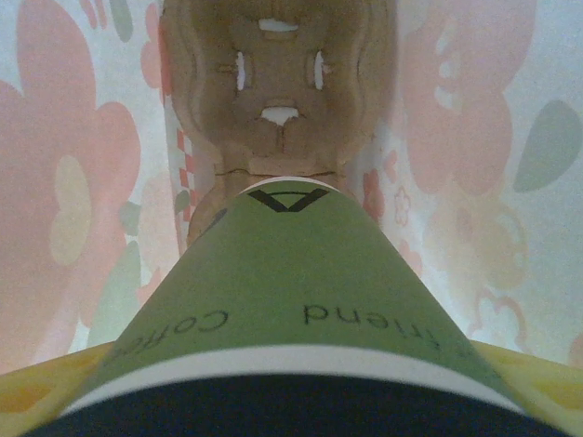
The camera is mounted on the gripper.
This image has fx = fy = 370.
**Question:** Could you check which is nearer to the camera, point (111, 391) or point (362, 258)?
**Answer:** Point (111, 391).

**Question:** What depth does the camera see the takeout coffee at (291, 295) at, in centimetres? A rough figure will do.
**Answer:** 6 cm.

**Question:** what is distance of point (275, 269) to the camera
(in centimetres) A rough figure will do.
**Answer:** 7 cm.

